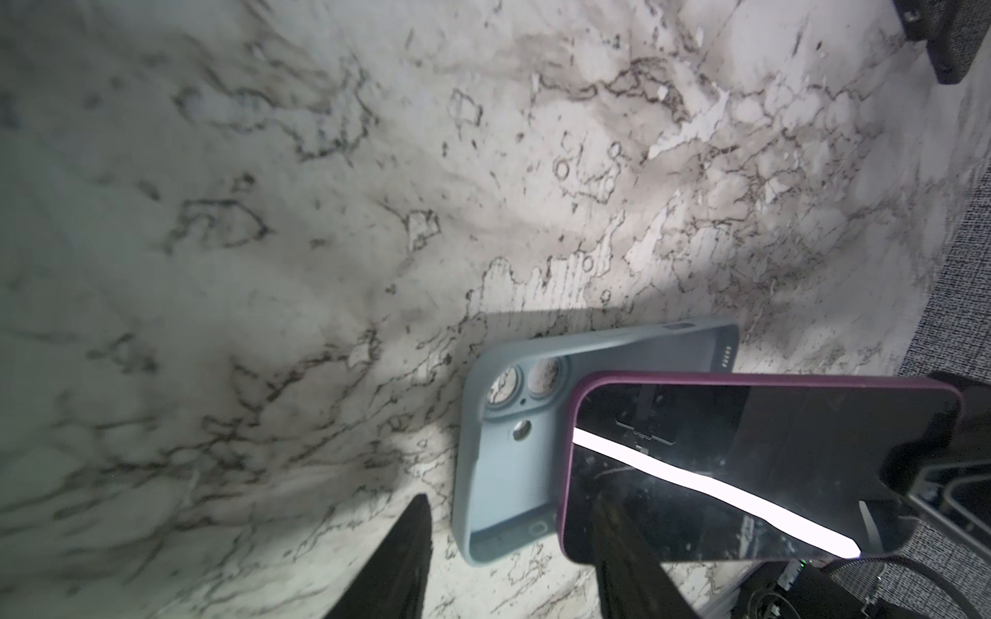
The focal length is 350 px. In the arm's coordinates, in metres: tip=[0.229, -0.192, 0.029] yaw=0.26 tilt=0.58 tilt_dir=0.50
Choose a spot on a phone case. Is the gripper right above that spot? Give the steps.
Phone case: at (507, 475)
Where the gripper would land: (475, 474)
Offset right in the picture: about 0.015 m
Offset up in the picture: about -0.010 m
Picture right, in the arm's axes = (cos(yaw), sin(yaw)) = (cos(0.26), sin(0.26)) = (0.966, 0.257)
Picture up, in the arm's axes = (-sin(yaw), cos(yaw)) = (-0.257, 0.966)
Move = offset right * picture right + offset up * picture up = 0.015 * (0.966, 0.257) + (-0.010) * (-0.257, 0.966) = (0.017, -0.006) m
Goal = tip + move = (0.229, -0.192) + (0.017, -0.006) = (0.246, -0.198) m
Length of the move = sqrt(0.017^2 + (-0.006)^2) = 0.018 m
Lined up (within 0.02 m)? 0.018 < 0.02, so yes
